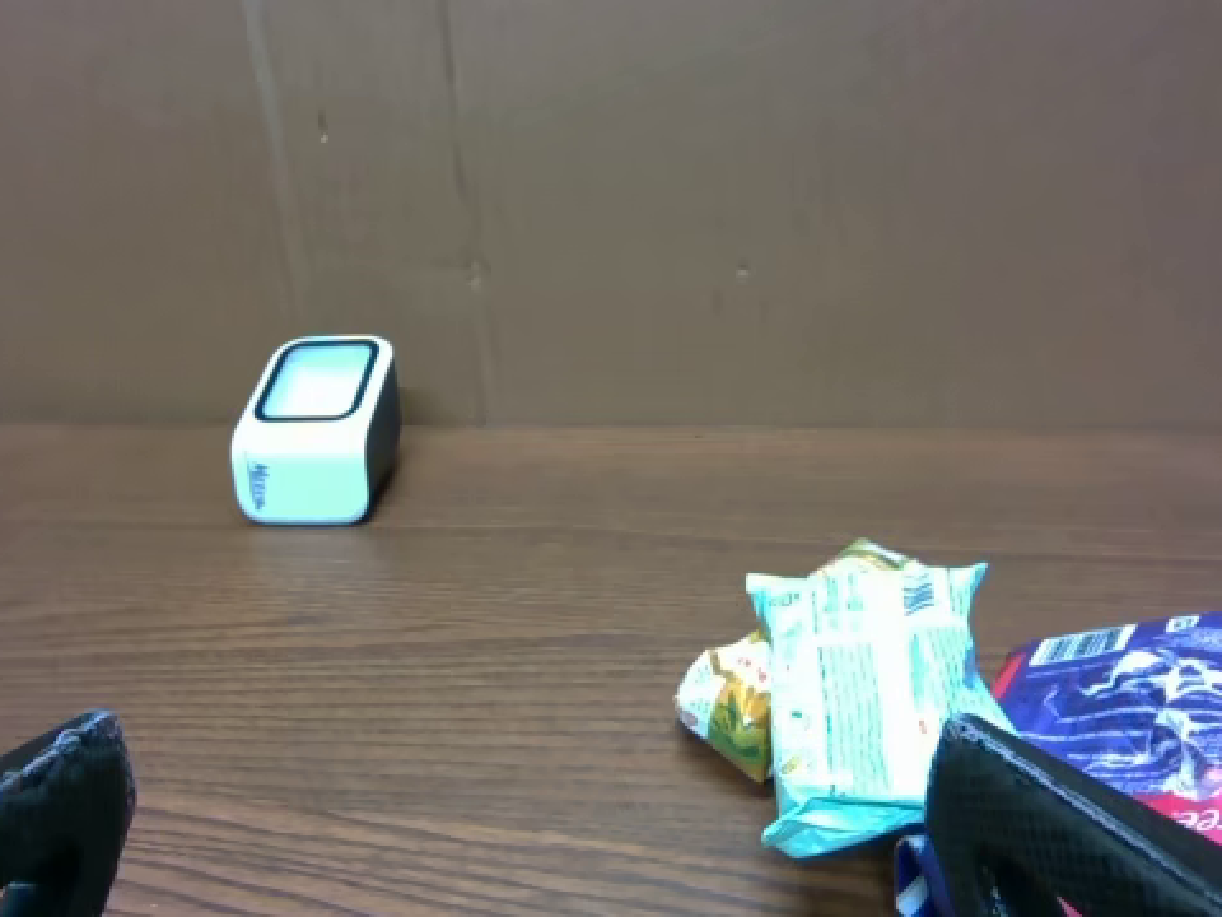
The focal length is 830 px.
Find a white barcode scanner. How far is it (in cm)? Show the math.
Location: (319, 424)
Opposite edges: (235, 430), (398, 430)
Size in the image = 398 − 235 = 163 px
Real size ≈ 10.8 cm
Distance = focal length × real size ÷ size in the image = 830 × 10.8 ÷ 163 = 55.0 cm
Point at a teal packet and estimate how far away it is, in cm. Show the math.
Location: (874, 673)
Opposite edges: (771, 716), (994, 700)
Size in the image = √((994 − 771)² + (716 − 700)²) = 224 px
Real size ≈ 7.1 cm
Distance = focal length × real size ÷ size in the image = 830 × 7.1 ÷ 224 = 26.3 cm
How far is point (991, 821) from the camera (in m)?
0.082
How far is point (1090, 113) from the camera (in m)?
0.508
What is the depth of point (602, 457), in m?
0.599
